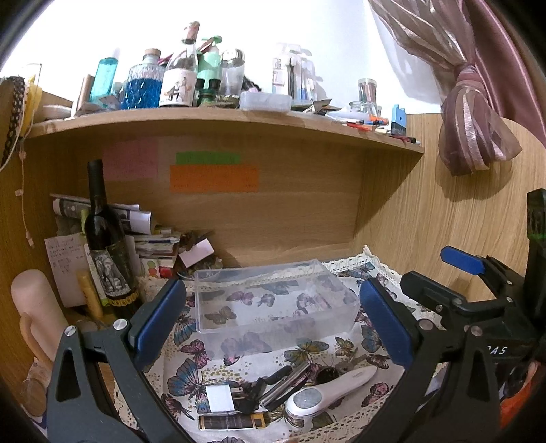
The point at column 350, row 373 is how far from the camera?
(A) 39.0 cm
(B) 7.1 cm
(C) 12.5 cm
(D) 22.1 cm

(D)

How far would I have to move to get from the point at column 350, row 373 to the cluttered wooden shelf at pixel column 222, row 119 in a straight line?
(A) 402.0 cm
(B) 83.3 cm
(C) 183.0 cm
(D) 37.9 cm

(D)

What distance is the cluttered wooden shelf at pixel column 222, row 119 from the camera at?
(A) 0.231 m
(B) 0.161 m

(A)

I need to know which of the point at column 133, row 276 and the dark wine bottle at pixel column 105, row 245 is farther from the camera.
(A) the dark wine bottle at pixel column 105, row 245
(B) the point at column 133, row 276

(B)

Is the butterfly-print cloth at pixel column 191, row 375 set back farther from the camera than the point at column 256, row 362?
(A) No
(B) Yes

(A)

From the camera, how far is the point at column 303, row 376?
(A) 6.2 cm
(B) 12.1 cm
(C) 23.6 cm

(C)

